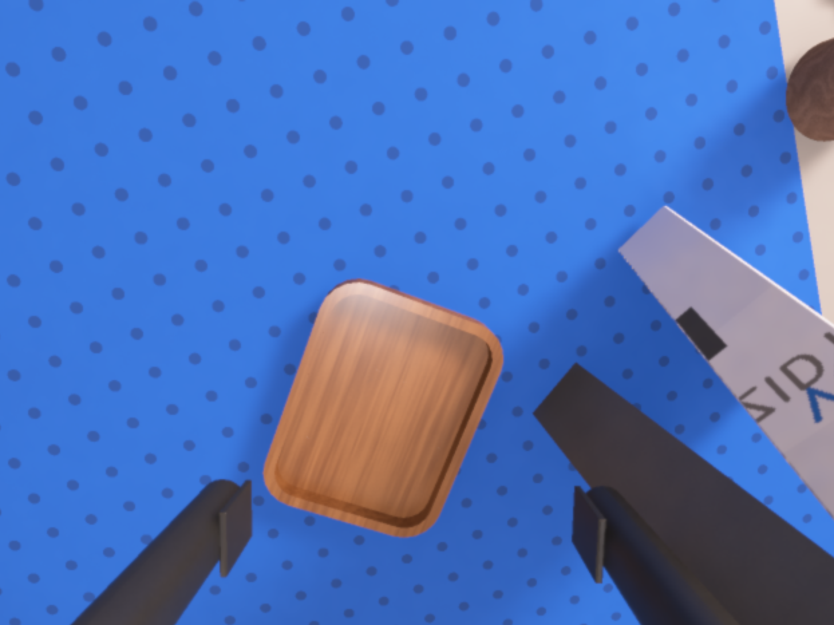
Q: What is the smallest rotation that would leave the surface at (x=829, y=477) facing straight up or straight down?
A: 90 deg.
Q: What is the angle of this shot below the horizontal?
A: 78 deg.
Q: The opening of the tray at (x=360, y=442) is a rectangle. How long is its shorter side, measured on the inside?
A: 69mm.
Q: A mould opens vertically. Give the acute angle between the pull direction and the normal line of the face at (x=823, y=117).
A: 90 deg.
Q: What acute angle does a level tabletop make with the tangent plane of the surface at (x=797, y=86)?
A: 90 deg.
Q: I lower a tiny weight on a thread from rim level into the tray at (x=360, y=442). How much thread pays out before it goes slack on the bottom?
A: 8mm.
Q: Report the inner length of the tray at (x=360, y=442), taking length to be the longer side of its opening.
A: 92mm.
